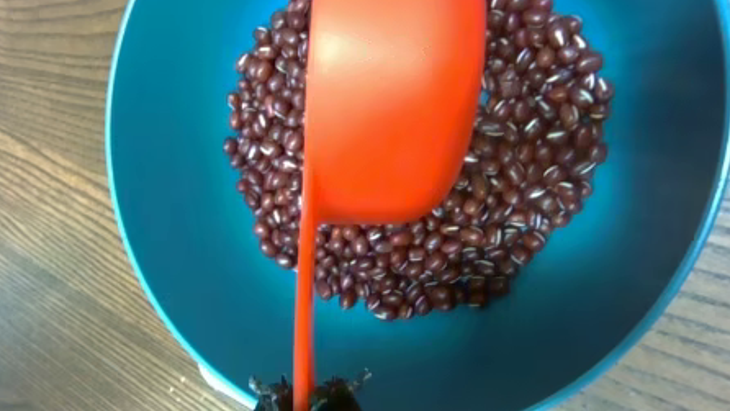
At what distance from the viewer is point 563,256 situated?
0.558 ft

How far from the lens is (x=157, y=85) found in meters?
0.177

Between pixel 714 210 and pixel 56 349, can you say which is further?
pixel 56 349

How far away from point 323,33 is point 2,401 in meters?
0.377

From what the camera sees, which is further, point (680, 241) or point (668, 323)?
point (668, 323)

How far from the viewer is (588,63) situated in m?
0.164

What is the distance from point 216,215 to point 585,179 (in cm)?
12.5

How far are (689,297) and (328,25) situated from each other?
0.578 ft

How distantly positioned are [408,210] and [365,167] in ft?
0.046

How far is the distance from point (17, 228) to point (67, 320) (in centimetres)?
7.2

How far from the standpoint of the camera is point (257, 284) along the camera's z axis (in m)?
0.187

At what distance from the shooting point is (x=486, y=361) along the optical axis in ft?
0.502

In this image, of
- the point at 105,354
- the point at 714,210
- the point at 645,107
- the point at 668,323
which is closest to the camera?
the point at 714,210

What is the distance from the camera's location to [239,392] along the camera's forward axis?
0.150 m

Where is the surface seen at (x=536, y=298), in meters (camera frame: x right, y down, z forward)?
(0.053, 0.029, 0.168)

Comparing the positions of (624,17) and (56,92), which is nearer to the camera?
(624,17)

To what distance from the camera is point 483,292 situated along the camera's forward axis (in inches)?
7.13

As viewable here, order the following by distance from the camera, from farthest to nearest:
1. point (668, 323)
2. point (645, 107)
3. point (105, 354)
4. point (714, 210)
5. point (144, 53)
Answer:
point (105, 354), point (668, 323), point (144, 53), point (645, 107), point (714, 210)

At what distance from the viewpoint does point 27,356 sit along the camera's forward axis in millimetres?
327

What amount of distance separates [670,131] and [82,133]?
11.77 inches

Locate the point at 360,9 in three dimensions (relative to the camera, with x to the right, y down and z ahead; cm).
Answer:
(-0.1, -3.6, 9.8)

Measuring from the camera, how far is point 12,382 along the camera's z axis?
13.11 inches

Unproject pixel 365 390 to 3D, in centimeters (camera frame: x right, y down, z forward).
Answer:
(0.0, 5.5, 15.8)
